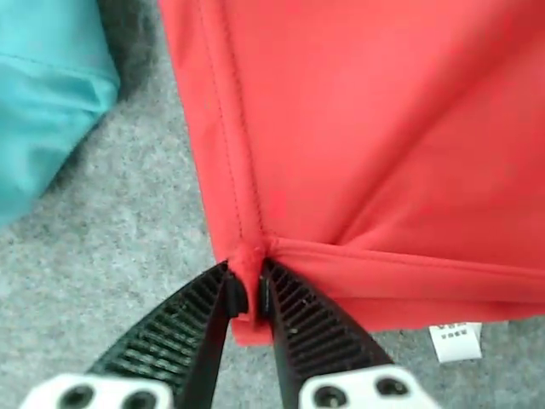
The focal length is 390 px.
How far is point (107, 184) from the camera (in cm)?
13.5
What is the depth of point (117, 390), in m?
0.072
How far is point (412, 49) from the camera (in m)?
0.114
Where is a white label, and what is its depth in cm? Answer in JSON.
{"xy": [456, 336], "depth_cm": 13.2}
